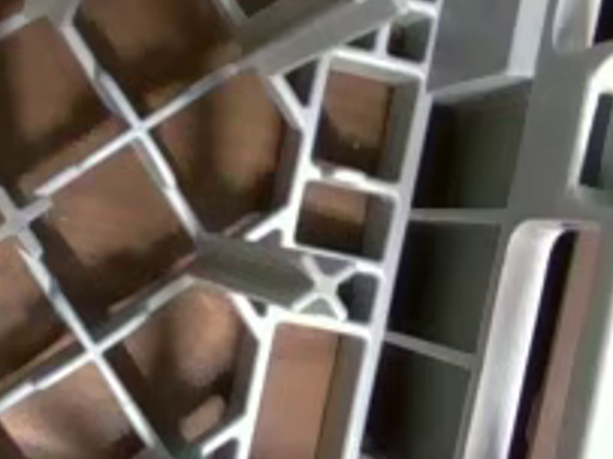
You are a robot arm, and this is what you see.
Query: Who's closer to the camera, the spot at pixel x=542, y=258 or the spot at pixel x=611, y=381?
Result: the spot at pixel x=611, y=381
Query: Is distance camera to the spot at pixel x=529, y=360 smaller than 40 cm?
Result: yes
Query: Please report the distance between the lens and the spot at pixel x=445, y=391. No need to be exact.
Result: approximately 24 cm
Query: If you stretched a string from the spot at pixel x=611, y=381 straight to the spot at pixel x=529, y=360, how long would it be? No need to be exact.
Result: approximately 4 cm
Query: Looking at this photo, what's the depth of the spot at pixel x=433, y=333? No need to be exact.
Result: approximately 25 cm
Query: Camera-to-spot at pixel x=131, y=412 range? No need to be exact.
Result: approximately 24 cm
